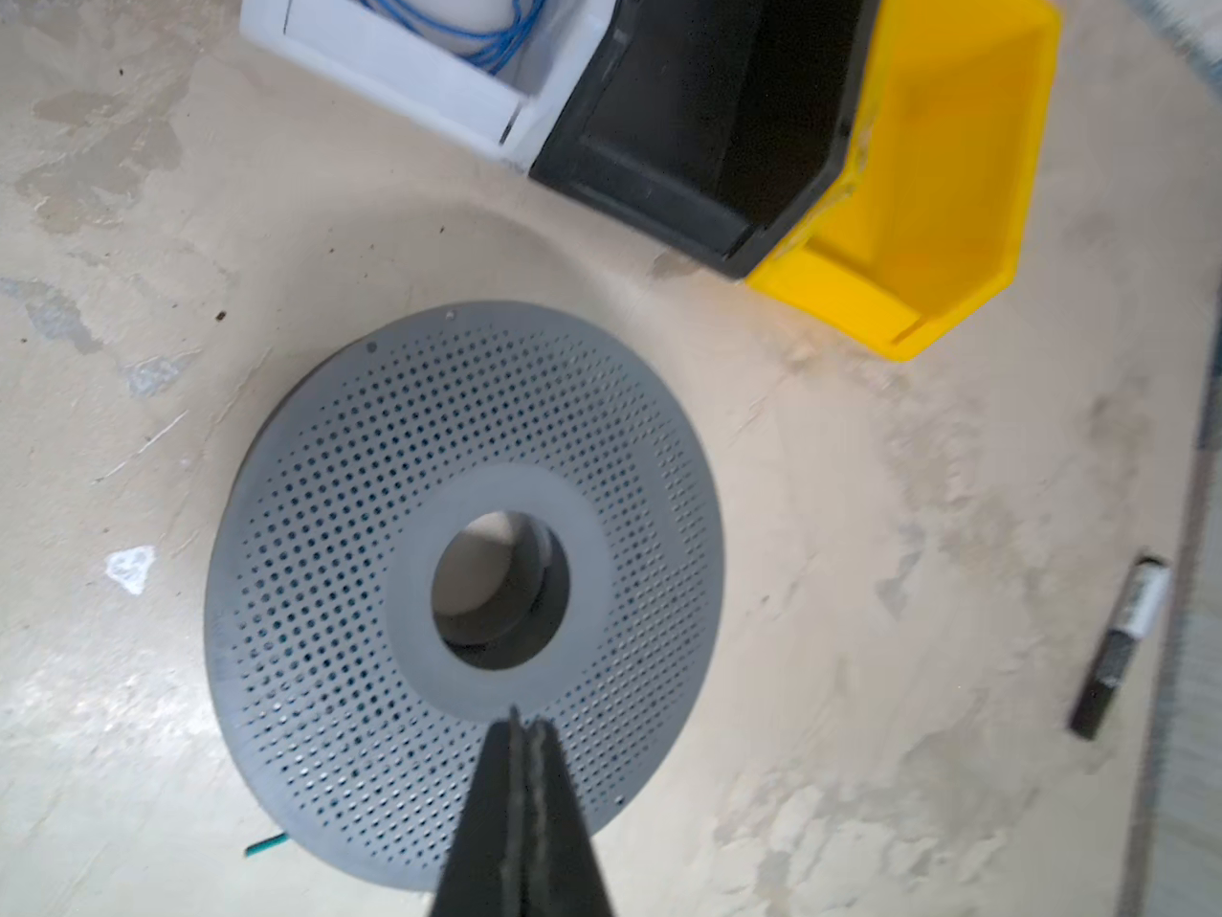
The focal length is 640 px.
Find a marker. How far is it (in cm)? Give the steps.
Location: (1120, 645)
Opposite edges: (1081, 738), (1161, 558)
Apparent size = √((1161 − 1081)² + (738 − 558)²) = 197 px
Physical size ≈ 14.9 cm
Depth = focal length × physical size / apparent size = 640 × 14.9 / 197 = 48.4 cm
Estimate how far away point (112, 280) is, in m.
0.247
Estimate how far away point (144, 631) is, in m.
0.252
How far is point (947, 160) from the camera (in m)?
0.366
